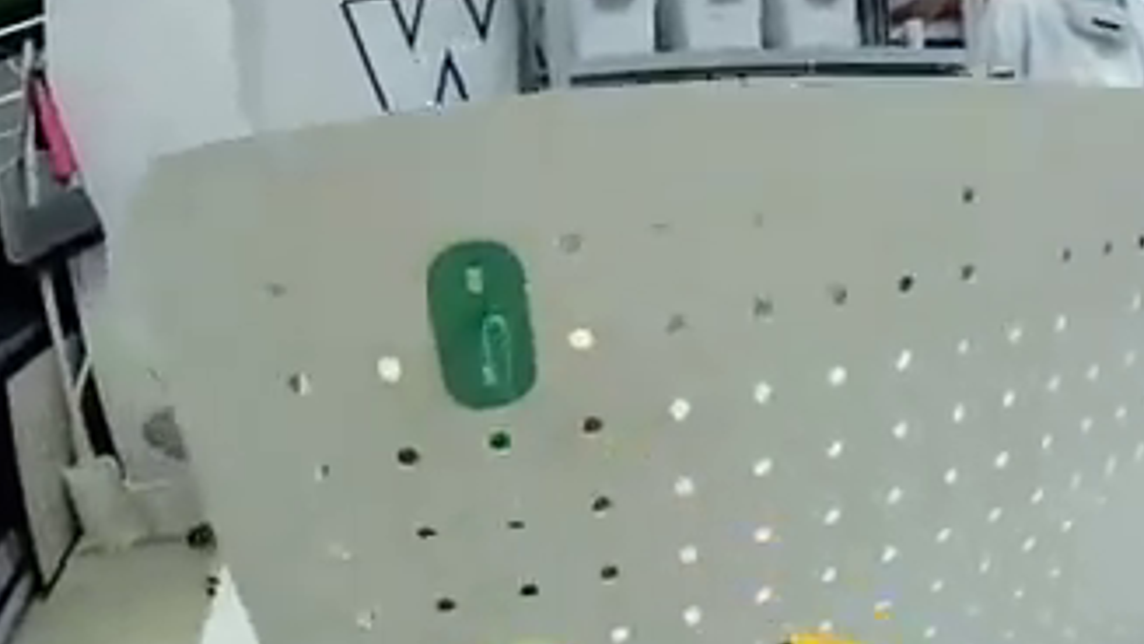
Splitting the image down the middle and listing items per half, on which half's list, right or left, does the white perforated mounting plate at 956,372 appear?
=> Right
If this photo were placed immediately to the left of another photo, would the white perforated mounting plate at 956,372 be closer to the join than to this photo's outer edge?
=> Yes
